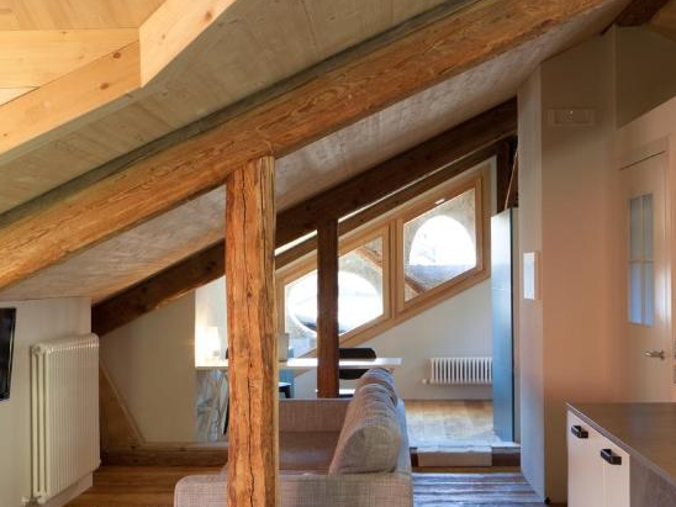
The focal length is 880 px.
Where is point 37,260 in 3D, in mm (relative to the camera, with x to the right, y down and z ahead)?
(-1002, 27, 2984)

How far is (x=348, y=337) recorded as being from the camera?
9967 mm

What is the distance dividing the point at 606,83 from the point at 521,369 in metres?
2.10

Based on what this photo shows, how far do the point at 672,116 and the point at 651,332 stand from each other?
106 cm

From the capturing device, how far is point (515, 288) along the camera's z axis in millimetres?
6450

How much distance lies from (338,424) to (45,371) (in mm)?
1816

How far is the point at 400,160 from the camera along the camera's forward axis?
22.9ft

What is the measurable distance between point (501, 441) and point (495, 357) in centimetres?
71

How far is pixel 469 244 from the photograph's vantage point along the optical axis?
32.9 ft

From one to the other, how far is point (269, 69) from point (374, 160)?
12.7ft

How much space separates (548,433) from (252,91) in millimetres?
3175

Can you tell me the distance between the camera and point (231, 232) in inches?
113

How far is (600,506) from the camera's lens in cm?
275

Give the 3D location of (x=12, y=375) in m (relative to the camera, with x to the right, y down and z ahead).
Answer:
(-1.70, 0.64, 4.65)

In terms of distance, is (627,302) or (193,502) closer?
(193,502)

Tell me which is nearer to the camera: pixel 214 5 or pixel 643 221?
pixel 214 5

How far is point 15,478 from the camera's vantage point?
464 cm

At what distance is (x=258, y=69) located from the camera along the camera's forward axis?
2716mm

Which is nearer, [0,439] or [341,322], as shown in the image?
[0,439]

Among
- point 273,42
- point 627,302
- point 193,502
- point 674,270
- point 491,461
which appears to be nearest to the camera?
point 273,42

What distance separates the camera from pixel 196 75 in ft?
8.22

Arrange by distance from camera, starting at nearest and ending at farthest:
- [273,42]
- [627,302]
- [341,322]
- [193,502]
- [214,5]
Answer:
1. [214,5]
2. [273,42]
3. [193,502]
4. [627,302]
5. [341,322]

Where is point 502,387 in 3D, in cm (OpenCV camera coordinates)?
(134, 109, 709)
